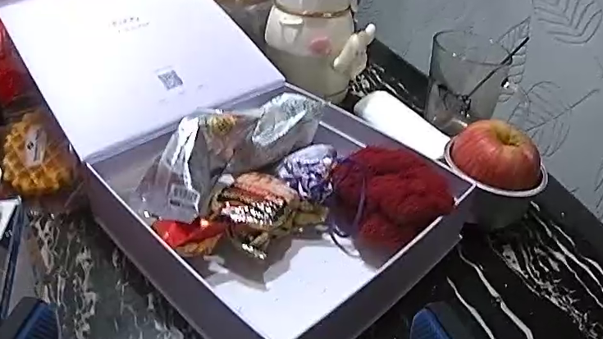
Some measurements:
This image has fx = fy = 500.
Measured from the camera, the farther of the dark red fluffy scrunchie and the cream kettle at pixel [311, 38] is the cream kettle.
Measured across, the dark red fluffy scrunchie comes to 0.077 m.
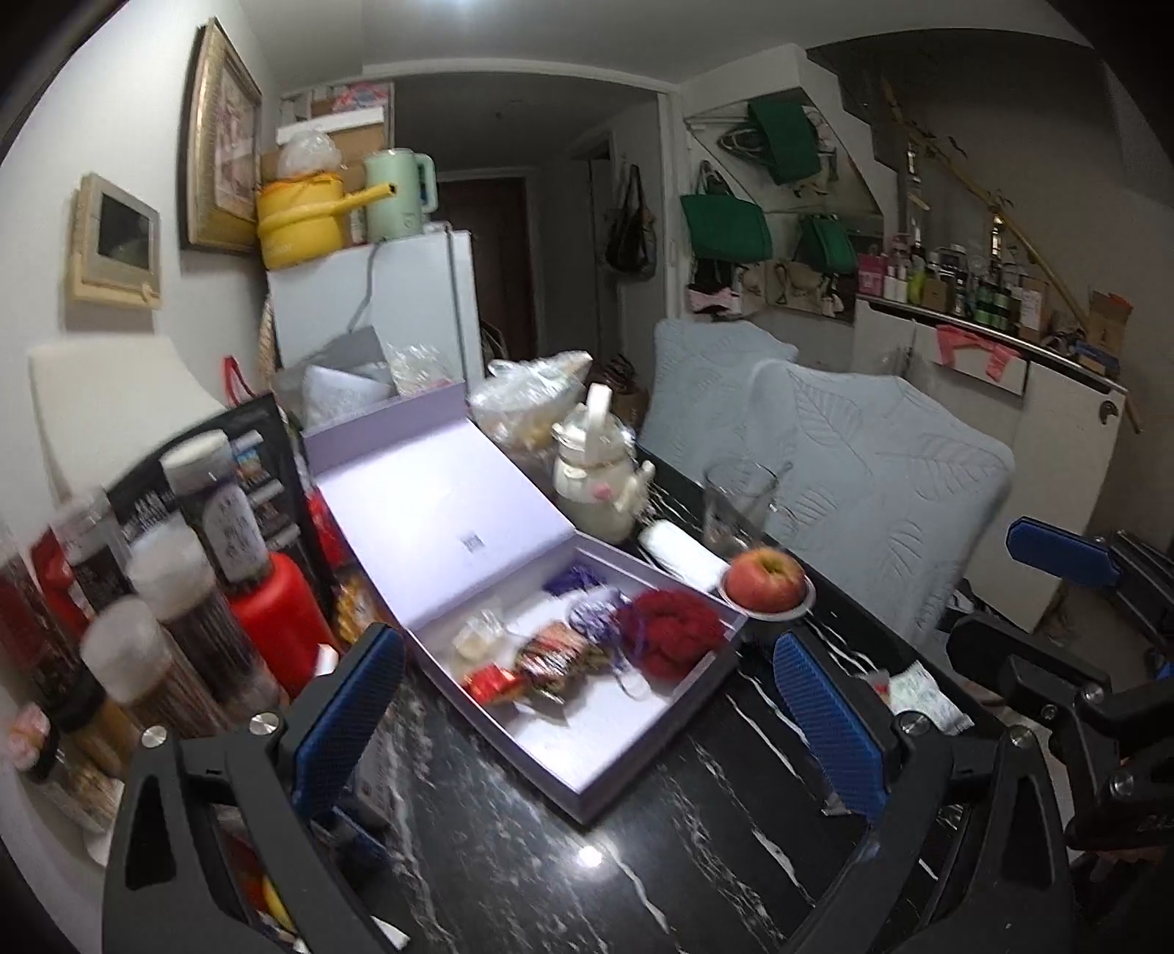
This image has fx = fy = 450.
Measured from the camera, the farther of the lilac box and the apple is the lilac box.
Measured across, the white character kettle at pixel [601, 488] comes to 0.107 m.
